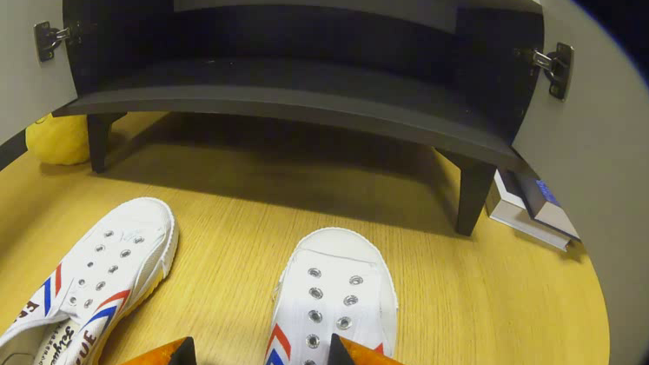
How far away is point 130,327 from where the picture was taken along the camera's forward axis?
136mm

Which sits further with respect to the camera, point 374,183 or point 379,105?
point 374,183

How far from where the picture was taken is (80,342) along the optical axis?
3.10 inches

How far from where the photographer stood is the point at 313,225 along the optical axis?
0.257m

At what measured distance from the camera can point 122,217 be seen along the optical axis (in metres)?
0.182

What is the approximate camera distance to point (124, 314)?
0.130 m

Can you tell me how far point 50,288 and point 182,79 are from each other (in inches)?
9.80

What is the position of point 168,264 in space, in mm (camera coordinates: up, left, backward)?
(-69, 117, -179)

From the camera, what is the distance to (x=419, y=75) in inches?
15.63

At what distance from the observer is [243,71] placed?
0.898ft

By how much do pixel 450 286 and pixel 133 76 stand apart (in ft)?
1.471

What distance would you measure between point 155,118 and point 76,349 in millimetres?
442

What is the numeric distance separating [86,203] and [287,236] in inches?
9.27

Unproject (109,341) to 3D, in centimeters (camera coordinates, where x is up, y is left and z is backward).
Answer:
(-12.4, 14.8, -12.0)

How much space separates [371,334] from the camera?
14.0 cm

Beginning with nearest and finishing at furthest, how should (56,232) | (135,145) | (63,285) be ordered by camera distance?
(63,285), (56,232), (135,145)

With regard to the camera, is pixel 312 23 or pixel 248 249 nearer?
pixel 248 249

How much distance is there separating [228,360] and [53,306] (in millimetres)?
130

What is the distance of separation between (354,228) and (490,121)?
208 millimetres

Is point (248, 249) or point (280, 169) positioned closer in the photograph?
point (248, 249)

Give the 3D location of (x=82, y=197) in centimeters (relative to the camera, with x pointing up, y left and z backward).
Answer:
(-0.6, 27.8, -23.5)

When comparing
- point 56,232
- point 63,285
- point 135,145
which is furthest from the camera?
point 135,145

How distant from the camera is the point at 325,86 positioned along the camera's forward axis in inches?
9.65
